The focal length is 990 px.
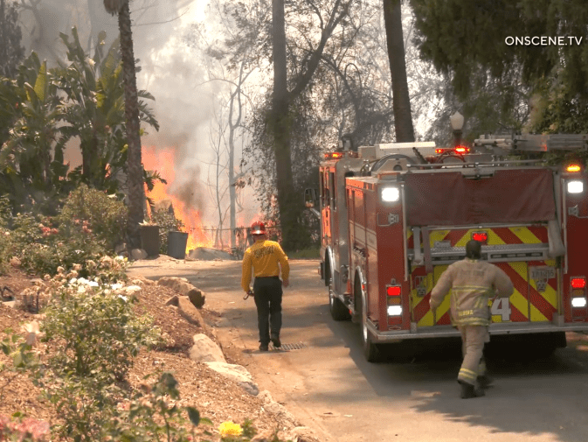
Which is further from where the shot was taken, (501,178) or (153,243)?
(153,243)

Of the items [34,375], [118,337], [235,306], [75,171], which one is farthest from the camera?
[75,171]

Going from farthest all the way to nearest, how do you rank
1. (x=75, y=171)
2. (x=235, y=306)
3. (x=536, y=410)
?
(x=75, y=171)
(x=235, y=306)
(x=536, y=410)

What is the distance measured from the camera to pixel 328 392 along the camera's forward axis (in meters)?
10.3

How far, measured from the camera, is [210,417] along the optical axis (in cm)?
784

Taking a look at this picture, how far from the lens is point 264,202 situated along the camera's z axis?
4180cm

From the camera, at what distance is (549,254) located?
34.7 ft

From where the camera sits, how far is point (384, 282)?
1050 centimetres

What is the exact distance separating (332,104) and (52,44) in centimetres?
3950

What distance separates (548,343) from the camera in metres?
11.7

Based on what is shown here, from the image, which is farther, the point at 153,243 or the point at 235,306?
the point at 153,243

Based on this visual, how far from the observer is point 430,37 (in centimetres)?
1444

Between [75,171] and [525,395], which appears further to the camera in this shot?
[75,171]

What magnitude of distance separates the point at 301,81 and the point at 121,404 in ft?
100

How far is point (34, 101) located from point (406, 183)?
78.5ft

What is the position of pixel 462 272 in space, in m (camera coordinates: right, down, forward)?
(1.65, 0.51, 9.74)

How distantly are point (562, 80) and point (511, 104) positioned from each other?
63.8 inches

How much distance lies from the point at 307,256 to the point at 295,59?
747 centimetres

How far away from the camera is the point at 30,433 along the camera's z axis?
12.4ft

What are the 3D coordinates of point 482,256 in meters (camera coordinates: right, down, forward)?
(2.01, 0.37, 10.59)

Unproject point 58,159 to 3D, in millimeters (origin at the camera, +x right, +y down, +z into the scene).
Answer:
(-8243, -2138, 34173)

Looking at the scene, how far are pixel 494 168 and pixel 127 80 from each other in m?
18.6

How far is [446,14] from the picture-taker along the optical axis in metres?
13.9
